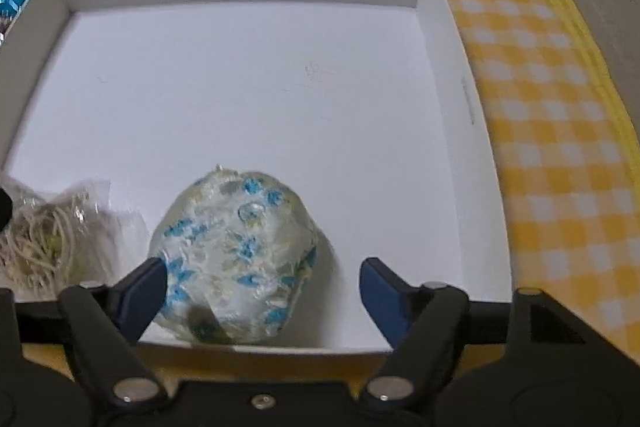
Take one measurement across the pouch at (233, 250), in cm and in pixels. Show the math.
Physical span ≈ 7.7 cm
Opposite edges: (188, 340), (271, 177)
Apparent span = sqrt((271 - 188)^2 + (340 - 177)^2) = 183 px
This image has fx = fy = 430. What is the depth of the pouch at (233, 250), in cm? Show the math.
Depth = focal length * physical span / apparent span = 430 * 7.7 / 183 = 18.1 cm
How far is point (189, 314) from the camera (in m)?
0.163
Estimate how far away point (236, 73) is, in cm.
30.4
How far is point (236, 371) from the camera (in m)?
0.183
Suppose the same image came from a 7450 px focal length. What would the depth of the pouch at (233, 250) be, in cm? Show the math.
Depth = focal length * physical span / apparent span = 7450 * 7.7 / 183 = 313.5 cm
